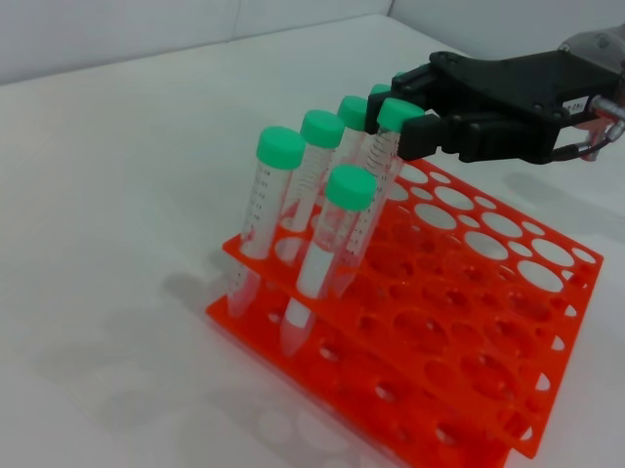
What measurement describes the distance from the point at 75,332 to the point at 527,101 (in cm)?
24.2

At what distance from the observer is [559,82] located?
0.967 ft

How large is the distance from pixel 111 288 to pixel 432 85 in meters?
0.199

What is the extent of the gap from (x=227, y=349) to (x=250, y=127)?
256mm

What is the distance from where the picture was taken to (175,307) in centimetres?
32.6

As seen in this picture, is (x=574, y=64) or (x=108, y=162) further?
(x=108, y=162)

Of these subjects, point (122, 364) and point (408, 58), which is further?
point (408, 58)

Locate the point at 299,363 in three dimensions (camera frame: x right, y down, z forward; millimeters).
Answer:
(-3, 66, 309)

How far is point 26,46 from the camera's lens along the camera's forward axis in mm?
462

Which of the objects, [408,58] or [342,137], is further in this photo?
[408,58]

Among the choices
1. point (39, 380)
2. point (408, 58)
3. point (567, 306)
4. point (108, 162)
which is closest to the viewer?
point (39, 380)

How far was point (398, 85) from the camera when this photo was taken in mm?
299

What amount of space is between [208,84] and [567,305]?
36.8 centimetres

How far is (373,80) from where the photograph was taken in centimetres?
69.9

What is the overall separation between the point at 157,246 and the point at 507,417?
21.6cm

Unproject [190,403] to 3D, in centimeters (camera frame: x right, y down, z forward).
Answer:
(-5.4, 7.8, 28.1)

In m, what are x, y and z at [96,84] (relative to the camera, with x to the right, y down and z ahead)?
(-0.173, -0.126, 0.495)

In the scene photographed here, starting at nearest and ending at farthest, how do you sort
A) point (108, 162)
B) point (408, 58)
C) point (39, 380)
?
point (39, 380) → point (108, 162) → point (408, 58)

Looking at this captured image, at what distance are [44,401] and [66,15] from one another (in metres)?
0.337

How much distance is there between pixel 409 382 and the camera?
319 mm

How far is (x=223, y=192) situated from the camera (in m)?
0.426

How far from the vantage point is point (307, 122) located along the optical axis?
28.9 centimetres

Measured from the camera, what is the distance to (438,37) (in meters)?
0.940
